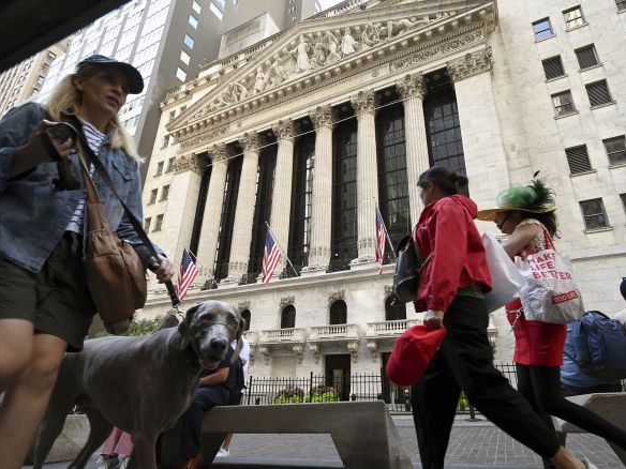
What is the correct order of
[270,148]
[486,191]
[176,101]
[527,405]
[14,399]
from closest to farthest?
[14,399]
[527,405]
[486,191]
[270,148]
[176,101]

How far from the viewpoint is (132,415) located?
274cm

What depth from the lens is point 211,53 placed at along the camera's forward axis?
5663 cm

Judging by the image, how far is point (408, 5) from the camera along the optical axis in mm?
28598

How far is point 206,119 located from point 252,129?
5.53 metres

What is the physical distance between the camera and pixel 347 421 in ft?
10.9

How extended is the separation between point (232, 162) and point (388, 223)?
17.2m

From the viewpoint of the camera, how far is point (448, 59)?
26.0m

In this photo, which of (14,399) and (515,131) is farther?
(515,131)

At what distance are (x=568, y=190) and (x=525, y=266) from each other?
20540 millimetres

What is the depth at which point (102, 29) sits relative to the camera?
2428 inches

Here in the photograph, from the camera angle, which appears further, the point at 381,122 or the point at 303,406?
the point at 381,122

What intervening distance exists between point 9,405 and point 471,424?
495 inches

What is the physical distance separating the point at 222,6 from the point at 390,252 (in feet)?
190

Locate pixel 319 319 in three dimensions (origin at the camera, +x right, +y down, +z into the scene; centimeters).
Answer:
(41, 509, 2298)

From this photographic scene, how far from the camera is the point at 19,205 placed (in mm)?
2015

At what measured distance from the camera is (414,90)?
26659 millimetres

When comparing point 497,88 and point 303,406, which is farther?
point 497,88

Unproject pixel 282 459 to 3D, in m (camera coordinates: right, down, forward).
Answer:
(-0.37, 2.70, 4.62)

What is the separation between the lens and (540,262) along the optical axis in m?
3.27

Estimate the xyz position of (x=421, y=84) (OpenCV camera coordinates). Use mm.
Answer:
(7537, -10432, 26706)

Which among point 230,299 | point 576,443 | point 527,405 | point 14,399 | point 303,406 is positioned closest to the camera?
point 14,399

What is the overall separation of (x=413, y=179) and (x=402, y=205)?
7.11 feet
